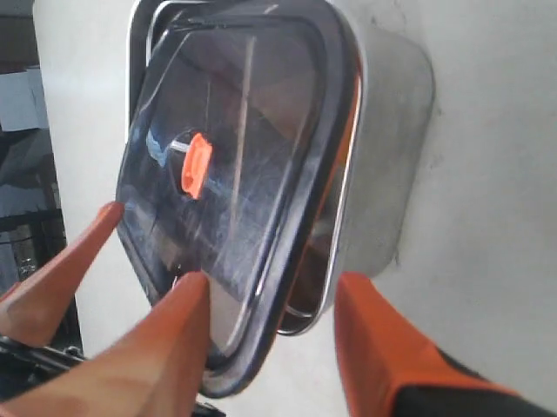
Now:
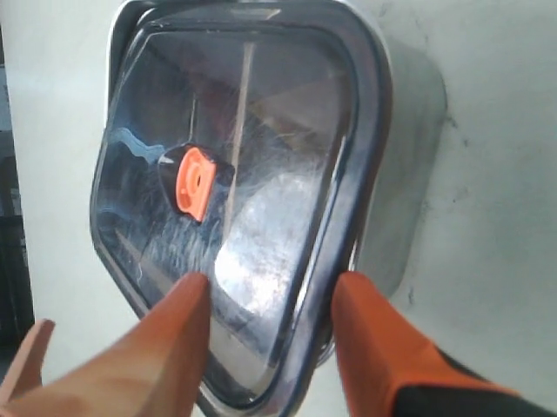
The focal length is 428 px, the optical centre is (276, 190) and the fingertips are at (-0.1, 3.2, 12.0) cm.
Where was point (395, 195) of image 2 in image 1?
[380, 176]
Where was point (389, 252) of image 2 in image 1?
[378, 225]
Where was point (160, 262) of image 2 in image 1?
[163, 237]
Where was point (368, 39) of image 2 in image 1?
[340, 29]
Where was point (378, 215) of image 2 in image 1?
[360, 196]
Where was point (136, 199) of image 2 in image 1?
[150, 183]
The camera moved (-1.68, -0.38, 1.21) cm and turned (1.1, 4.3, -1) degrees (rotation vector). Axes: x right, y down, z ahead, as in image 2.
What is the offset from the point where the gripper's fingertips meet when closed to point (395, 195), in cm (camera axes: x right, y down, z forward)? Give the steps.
In image 1: (380, 176)
Lens distortion: small
Without the rotation = (380, 176) rotated by (-1.1, -4.3, 1) degrees = (347, 186)
Disparity in x = 347 - 395 = -48 px
Pixels from centre = 347 - 276 = 71 px
Depth = (focal length × move right - pixels from centre × move ahead) / disparity = (428 × (-1.68) - 71 × 1.21) / (-48) = (-719.04 - 85.91) / (-48) = -804.95 / (-48) = 16.8 cm
Right of the camera = (x - centre x) × depth / focal length = (395 - 276) × 16.8 / 428 = 4.7 cm
Down from the camera = (y - centre y) × depth / focal length = (195 - 190) × 16.8 / 428 = 0.2 cm
Offset = (right, down, depth) - fingertips = (4.7, 0.2, 16.8) - (-0.1, 3.2, 12.0) = (4.8, -3.0, 4.8) cm
Between the fingers? no
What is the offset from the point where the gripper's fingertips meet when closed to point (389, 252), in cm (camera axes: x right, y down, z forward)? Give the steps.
In image 1: (378, 225)
Lens distortion: small
Without the rotation = (378, 225) rotated by (-1.1, -4.3, 1) degrees = (344, 234)
Disparity in x = 344 - 389 = -45 px
Pixels from centre = 344 - 276 = 68 px
Depth = (focal length × move right - pixels from centre × move ahead) / disparity = (428 × (-1.68) - 68 × 1.21) / (-45) = (-719.04 - 82.28) / (-45) = -801.32 / (-45) = 17.8 cm
Right of the camera = (x - centre x) × depth / focal length = (389 - 276) × 17.8 / 428 = 4.7 cm
Down from the camera = (y - centre y) × depth / focal length = (252 - 190) × 17.8 / 428 = 2.6 cm
Offset = (right, down, depth) - fingertips = (4.7, 2.6, 17.8) - (-0.1, 3.2, 12.0) = (4.8, -0.6, 5.8) cm
Between the fingers? no
